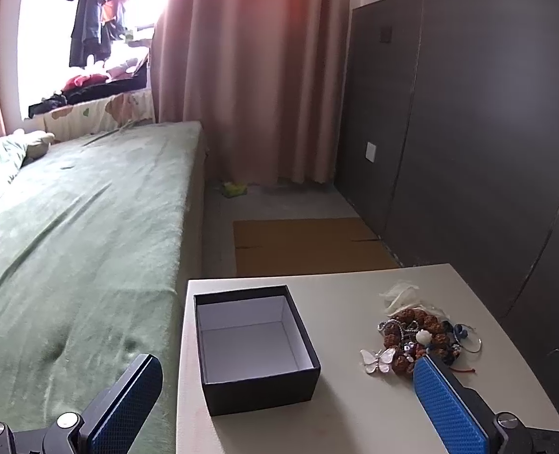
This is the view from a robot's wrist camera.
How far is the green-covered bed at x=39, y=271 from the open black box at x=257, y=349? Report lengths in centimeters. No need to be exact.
My estimate is 41 centimeters.

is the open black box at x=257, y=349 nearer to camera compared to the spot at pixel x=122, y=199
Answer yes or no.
Yes.

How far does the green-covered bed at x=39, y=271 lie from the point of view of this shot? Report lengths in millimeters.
402 millimeters or so.

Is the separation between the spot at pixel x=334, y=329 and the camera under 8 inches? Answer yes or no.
No.

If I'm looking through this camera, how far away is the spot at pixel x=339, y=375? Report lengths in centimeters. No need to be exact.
I'd say 28 centimeters.

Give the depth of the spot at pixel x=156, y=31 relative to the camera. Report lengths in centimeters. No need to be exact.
Roughly 125 centimeters.

